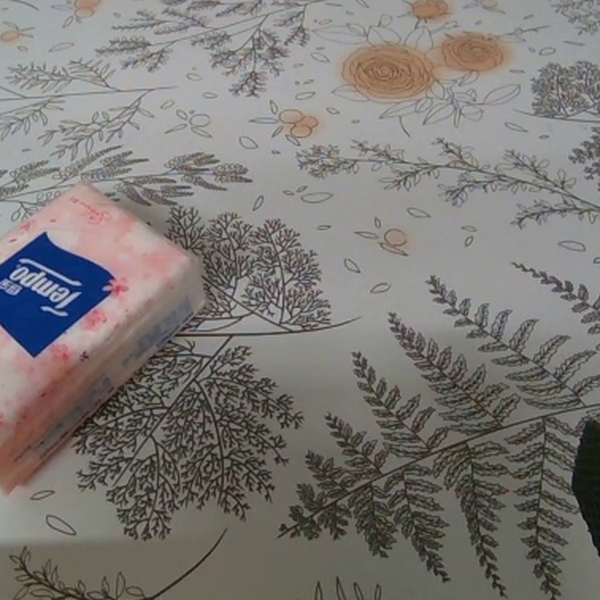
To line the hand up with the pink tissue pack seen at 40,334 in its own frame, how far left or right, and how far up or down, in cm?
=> left: 5.8 centimeters / down: 2.2 centimeters
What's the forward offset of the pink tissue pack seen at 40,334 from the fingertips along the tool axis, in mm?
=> about 62 millimeters
